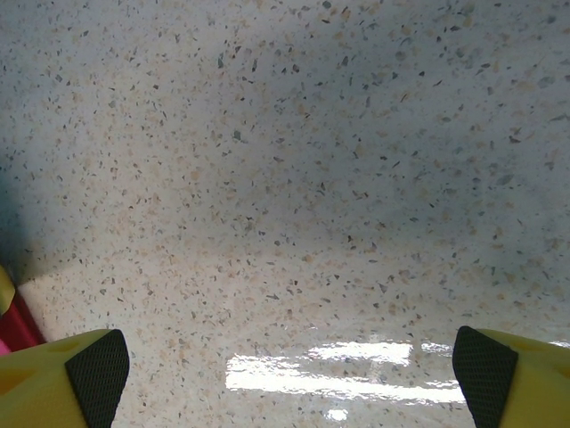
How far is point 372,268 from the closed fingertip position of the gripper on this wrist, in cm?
5.0

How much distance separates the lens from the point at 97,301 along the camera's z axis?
0.600ft

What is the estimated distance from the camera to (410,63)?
0.119m

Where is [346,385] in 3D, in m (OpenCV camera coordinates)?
(0.023, 0.066, 0.136)

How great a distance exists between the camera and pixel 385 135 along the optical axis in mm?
124

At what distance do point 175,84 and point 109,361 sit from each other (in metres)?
0.117

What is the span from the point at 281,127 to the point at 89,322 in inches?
5.81

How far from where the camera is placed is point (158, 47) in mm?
156

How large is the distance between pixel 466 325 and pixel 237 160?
10.6 centimetres

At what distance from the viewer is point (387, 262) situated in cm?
12.7

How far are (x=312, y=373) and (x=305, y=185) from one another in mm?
75

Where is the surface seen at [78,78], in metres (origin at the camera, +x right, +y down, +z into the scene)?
(-0.106, -0.071, 0.176)

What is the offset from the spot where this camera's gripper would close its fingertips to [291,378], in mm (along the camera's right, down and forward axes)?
(1, 32, 51)

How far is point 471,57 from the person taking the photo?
0.112 meters

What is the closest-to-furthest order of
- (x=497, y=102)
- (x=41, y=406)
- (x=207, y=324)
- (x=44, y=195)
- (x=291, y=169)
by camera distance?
(x=41, y=406) < (x=497, y=102) < (x=291, y=169) < (x=207, y=324) < (x=44, y=195)

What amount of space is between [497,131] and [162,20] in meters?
0.144

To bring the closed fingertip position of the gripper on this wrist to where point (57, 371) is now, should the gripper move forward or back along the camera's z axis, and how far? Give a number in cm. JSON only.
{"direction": "back", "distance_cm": 2.5}

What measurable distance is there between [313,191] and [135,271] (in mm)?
99

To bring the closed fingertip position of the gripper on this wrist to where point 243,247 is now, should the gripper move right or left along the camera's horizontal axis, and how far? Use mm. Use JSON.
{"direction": "left", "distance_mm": 19}

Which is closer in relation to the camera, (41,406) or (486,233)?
(41,406)

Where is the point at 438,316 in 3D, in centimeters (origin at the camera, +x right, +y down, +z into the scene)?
(5.3, 3.4, 12.1)

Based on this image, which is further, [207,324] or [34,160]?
[34,160]

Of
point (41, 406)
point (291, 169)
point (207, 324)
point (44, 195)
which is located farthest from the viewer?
point (44, 195)

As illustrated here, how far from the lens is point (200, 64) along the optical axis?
14.9 centimetres

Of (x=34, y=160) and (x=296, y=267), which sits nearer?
(x=296, y=267)

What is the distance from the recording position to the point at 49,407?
0.066 metres

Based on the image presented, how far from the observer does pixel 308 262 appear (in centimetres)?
13.8
